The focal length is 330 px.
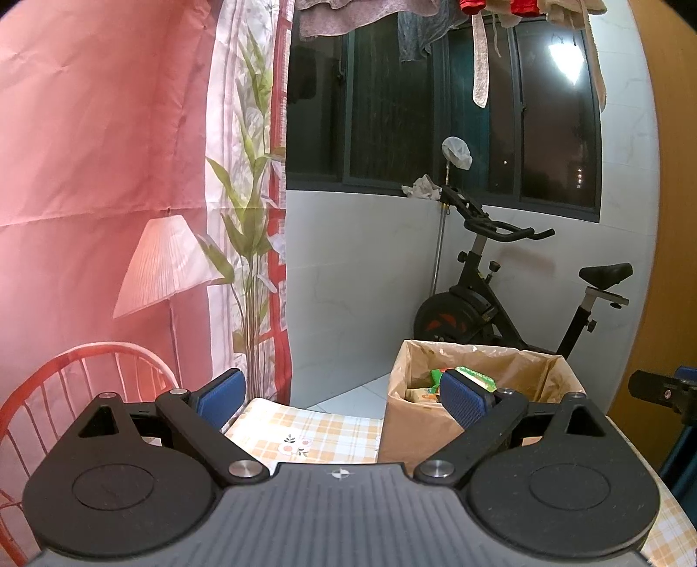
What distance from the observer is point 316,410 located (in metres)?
1.494

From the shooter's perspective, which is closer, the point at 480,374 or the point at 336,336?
the point at 480,374

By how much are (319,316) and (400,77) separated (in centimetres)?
146.3

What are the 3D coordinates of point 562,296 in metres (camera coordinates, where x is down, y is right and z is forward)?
(0.001, 1.063, 1.306)

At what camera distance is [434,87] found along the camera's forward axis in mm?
1689

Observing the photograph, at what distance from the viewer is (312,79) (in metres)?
1.270

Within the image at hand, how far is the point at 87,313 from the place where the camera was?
0.282 metres

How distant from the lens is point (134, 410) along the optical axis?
0.270 feet

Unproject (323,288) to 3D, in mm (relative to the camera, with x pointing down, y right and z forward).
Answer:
(-34, -74, 1376)

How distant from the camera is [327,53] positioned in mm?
1268

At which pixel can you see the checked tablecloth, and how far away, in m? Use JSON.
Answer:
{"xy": [305, 430], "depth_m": 0.631}

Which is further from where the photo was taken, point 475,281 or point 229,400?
point 475,281

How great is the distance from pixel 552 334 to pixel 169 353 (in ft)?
5.248

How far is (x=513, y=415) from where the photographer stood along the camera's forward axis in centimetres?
8.0

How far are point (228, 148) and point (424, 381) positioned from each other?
560 mm

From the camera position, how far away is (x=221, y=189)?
0.542m

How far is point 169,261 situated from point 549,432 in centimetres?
48.2

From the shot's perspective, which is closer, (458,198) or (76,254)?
(76,254)
